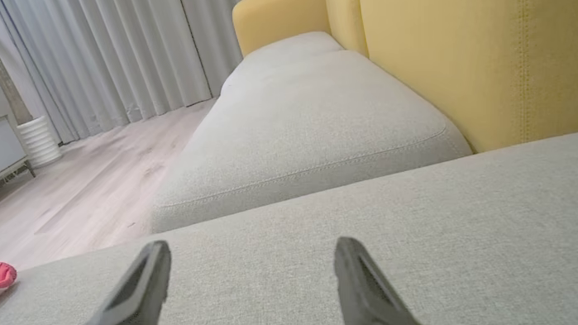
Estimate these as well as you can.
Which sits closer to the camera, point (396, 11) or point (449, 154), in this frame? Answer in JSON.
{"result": "point (449, 154)"}
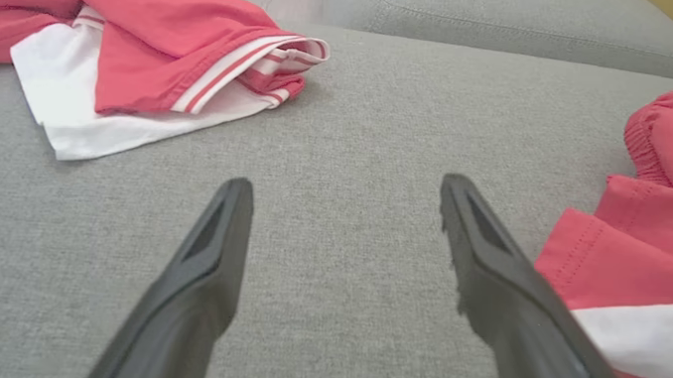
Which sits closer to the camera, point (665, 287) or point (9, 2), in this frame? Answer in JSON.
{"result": "point (665, 287)"}
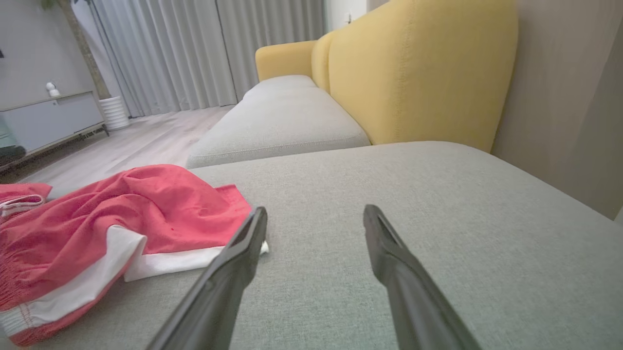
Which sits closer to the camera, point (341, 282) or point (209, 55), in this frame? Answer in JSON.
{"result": "point (341, 282)"}
